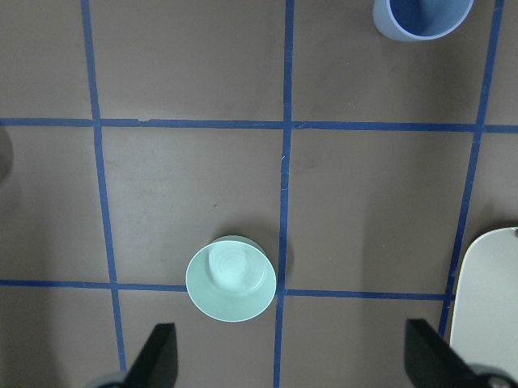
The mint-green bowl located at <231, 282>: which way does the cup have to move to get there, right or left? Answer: left
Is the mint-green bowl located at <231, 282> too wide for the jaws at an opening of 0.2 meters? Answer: No
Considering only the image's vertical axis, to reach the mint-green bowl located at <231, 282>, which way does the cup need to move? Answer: down
